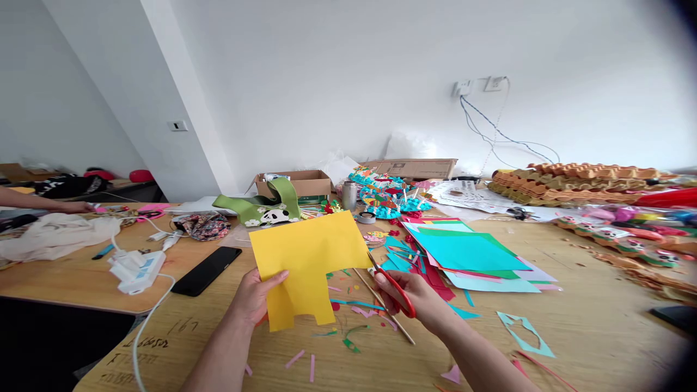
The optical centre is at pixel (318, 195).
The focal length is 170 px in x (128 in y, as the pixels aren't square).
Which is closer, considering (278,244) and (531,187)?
(278,244)

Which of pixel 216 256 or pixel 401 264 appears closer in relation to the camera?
pixel 401 264

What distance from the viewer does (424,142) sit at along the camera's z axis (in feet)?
3.066

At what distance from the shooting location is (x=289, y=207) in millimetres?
614

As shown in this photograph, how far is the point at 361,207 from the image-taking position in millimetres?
792

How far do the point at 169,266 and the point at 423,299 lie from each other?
61.9 centimetres

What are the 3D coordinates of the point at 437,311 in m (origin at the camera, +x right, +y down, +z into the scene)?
(0.154, 0.199, 0.220)

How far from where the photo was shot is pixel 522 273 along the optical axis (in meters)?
0.400

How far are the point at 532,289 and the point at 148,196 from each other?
2.364 metres

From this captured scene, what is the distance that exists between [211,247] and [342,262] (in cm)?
46.1

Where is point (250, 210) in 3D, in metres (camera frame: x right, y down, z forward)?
(-0.222, 0.066, 0.557)

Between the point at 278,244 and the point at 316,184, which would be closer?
the point at 278,244

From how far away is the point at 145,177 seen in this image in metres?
1.423

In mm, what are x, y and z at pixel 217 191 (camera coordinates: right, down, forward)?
(-800, -41, 1354)

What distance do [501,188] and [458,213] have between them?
1.493 feet

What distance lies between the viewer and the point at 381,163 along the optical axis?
1.074 meters

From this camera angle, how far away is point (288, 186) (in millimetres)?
518

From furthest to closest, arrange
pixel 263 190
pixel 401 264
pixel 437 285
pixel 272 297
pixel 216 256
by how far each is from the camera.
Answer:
pixel 263 190 > pixel 216 256 > pixel 401 264 > pixel 437 285 > pixel 272 297

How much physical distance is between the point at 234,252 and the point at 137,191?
66.88 inches

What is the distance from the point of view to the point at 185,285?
40.9 centimetres

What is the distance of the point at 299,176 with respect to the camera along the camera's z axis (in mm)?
909

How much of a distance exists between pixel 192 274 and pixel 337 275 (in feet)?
1.227

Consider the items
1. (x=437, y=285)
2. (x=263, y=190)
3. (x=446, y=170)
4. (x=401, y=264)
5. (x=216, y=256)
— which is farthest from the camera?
(x=446, y=170)
